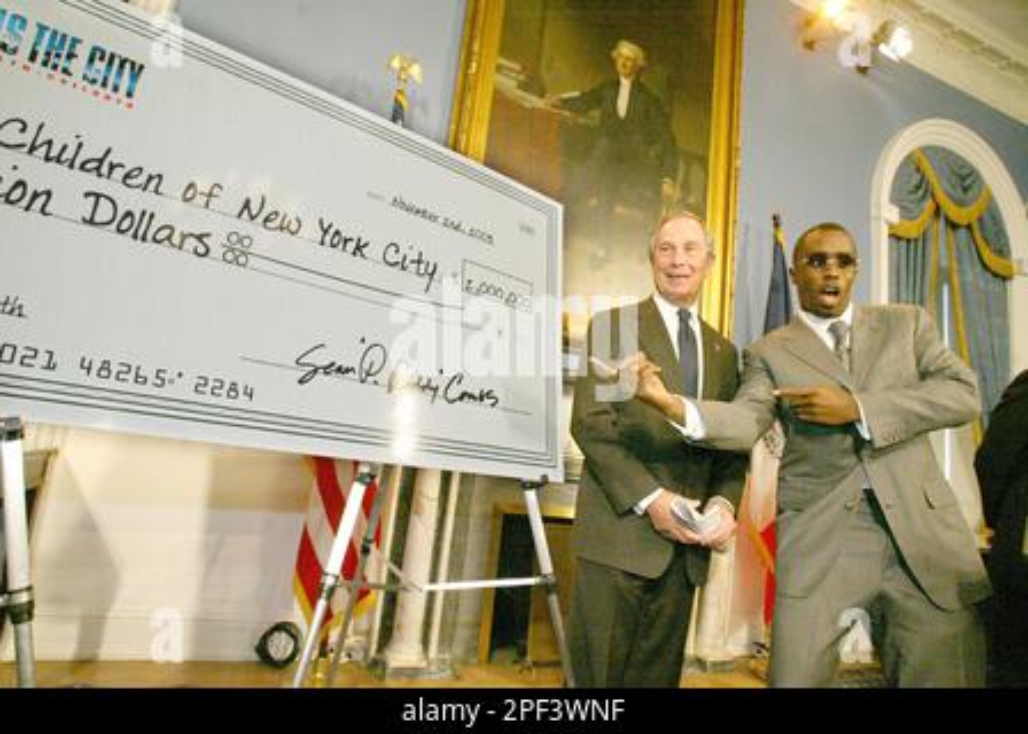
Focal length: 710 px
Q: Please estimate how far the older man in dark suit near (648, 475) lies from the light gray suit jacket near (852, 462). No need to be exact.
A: roughly 0.5 meters
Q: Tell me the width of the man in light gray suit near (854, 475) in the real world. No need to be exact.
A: It measures about 0.5 meters.
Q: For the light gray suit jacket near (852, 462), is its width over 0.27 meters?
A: yes
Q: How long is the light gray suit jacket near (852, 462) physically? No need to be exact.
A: I'd put the light gray suit jacket near (852, 462) at 0.8 meters.
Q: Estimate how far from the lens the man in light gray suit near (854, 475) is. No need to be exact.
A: I'd say 1.8 meters.
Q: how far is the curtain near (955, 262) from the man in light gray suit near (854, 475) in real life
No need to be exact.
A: My estimate is 2.1 meters.
